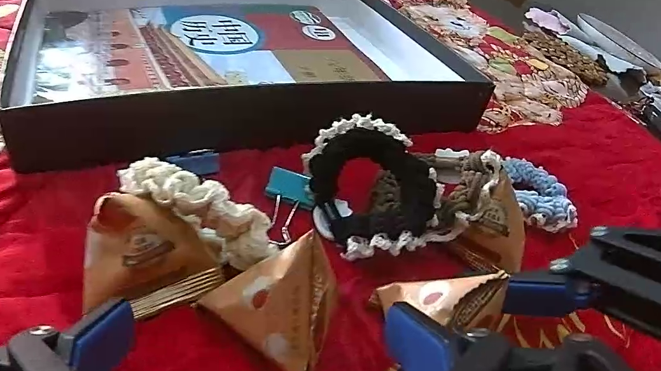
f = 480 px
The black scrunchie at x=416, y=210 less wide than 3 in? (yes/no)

Yes

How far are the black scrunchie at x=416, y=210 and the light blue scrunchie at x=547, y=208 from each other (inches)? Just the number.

4.2

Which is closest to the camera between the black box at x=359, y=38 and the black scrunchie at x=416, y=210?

black scrunchie

